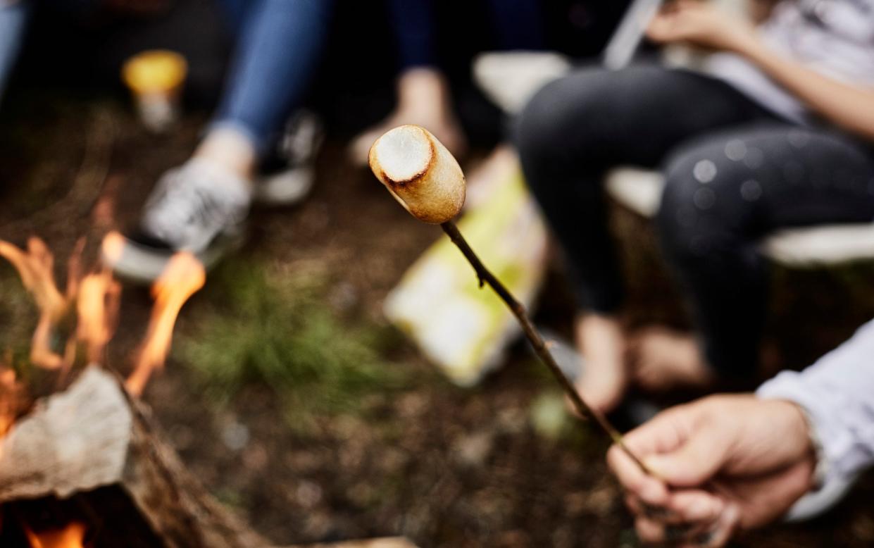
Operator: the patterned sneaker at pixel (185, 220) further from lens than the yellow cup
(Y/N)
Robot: N
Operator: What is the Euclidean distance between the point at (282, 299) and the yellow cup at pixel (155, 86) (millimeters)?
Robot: Around 467 mm.
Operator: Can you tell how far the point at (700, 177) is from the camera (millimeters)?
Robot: It's 868 mm away.
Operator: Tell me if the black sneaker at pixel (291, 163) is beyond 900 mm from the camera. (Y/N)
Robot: Y
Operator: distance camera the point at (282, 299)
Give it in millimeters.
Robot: Estimated at 1178 mm.
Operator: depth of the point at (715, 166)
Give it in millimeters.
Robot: Looks like 864 mm.
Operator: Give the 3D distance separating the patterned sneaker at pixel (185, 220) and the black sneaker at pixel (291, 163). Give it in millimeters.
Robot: I'd say 217 mm.
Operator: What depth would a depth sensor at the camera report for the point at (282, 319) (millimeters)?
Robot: Around 1154 mm.
